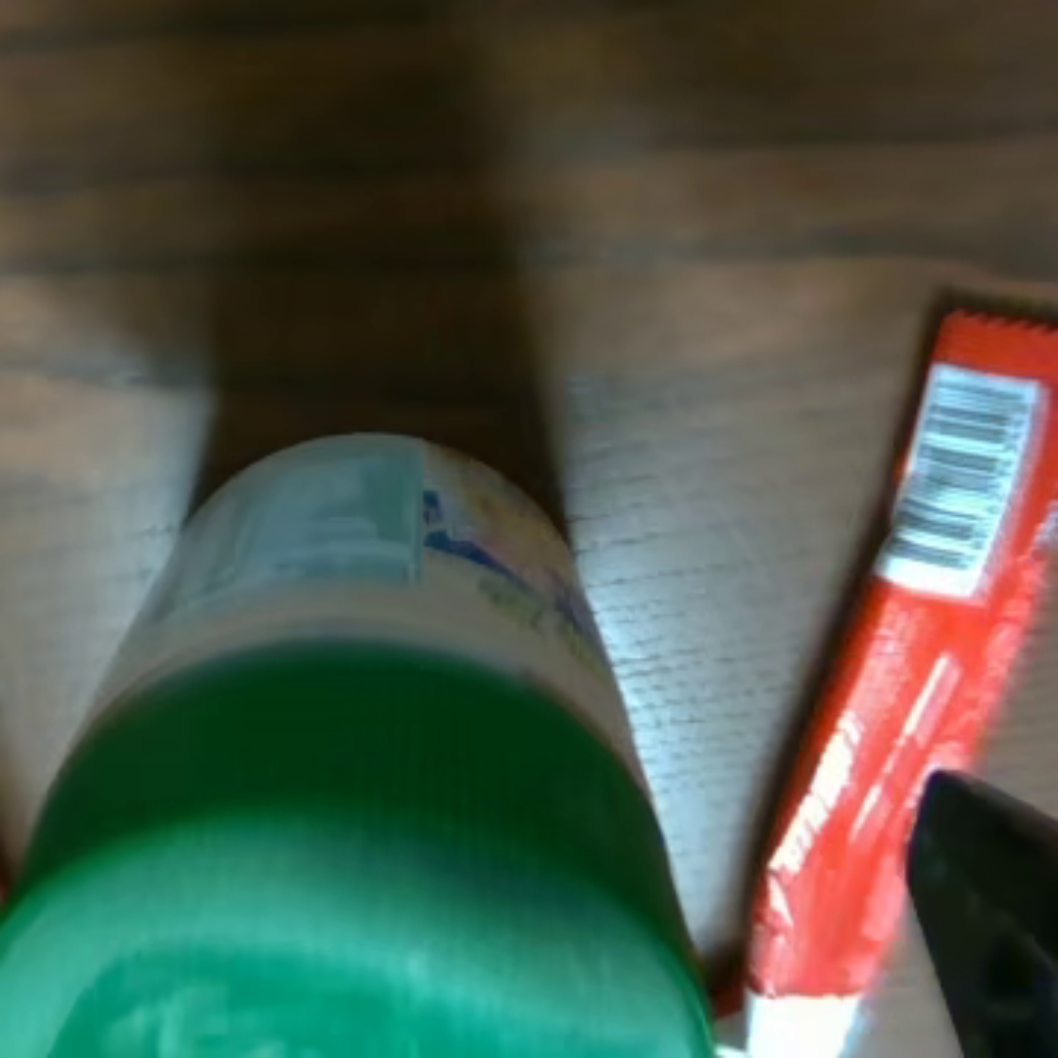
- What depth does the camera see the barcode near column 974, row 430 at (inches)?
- 5.4 in
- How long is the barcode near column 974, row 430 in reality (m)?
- 0.033 m
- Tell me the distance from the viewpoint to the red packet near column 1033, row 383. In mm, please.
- 135 mm
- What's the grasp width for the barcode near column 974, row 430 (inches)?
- 0.6 in
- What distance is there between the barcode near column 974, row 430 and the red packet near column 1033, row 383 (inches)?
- 0.4 in
